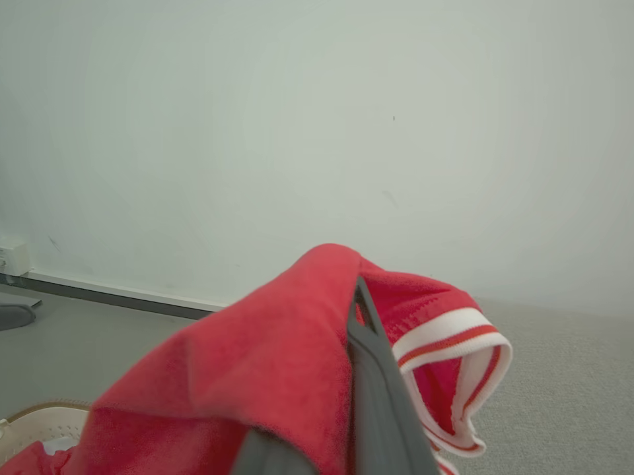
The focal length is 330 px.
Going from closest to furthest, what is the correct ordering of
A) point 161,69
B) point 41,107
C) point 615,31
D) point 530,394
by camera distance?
1. point 530,394
2. point 615,31
3. point 161,69
4. point 41,107

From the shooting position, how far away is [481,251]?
0.708 meters

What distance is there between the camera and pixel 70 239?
0.927 metres

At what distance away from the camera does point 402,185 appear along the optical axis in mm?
693

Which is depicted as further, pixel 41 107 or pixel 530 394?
pixel 41 107

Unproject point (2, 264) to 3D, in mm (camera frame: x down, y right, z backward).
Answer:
(78, -893, -947)

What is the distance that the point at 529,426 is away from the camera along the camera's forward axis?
0.268m

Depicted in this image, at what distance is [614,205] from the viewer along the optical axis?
609 mm

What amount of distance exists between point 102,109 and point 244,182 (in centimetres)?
35.4

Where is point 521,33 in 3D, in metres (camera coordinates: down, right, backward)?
(-0.361, 0.359, -0.553)

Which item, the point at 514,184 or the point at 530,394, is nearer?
the point at 530,394

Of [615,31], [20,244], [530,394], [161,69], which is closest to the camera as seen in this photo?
[530,394]

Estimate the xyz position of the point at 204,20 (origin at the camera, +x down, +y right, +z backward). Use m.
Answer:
(-0.419, -0.217, -0.662)

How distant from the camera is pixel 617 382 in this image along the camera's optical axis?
30.8 centimetres

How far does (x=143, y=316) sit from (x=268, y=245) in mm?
448

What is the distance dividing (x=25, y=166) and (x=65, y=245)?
0.718ft

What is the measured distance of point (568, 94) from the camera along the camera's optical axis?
1.858ft

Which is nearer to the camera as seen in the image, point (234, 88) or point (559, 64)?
point (559, 64)

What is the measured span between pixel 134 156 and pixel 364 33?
577 mm

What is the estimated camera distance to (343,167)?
708mm

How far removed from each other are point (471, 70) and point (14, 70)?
994 millimetres

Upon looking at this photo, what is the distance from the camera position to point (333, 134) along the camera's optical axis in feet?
2.259

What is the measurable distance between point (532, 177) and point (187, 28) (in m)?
0.749
